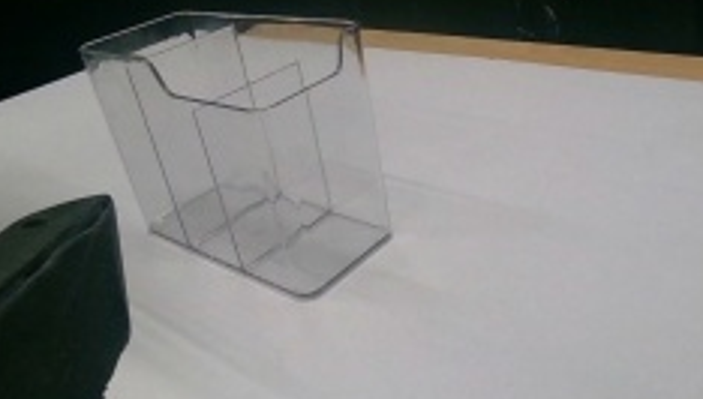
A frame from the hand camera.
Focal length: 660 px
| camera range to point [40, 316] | 72 millimetres |
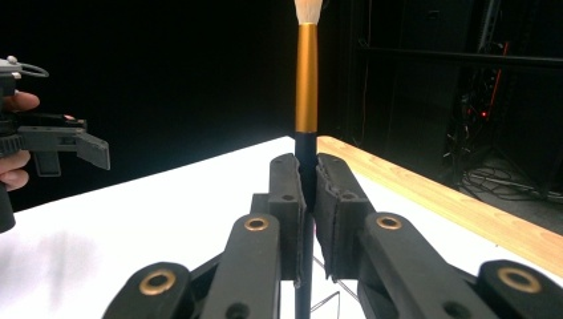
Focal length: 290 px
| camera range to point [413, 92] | 1428 millimetres |
